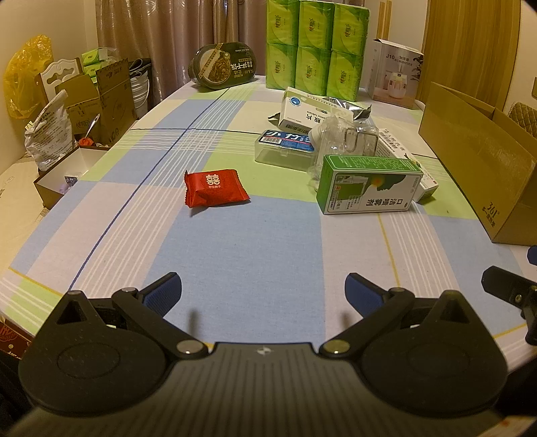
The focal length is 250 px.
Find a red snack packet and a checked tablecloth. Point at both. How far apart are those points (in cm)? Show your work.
Red snack packet: pixel (214, 188), depth ≈ 25.5 cm
Checked tablecloth: pixel (234, 255), depth ≈ 21.5 cm
Difference across the image ≈ 6.7 cm
Depth difference = 25.5 - 21.5 = 4.0 cm
Straight-line distance = √(difference across the image² + depth difference²) = √(6.7² + 4.0²) = 7.8 cm
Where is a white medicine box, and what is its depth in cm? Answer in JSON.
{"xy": [309, 111], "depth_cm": 35.0}
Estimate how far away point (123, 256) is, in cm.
20.5
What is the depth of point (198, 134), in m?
0.396
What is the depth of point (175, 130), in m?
0.408
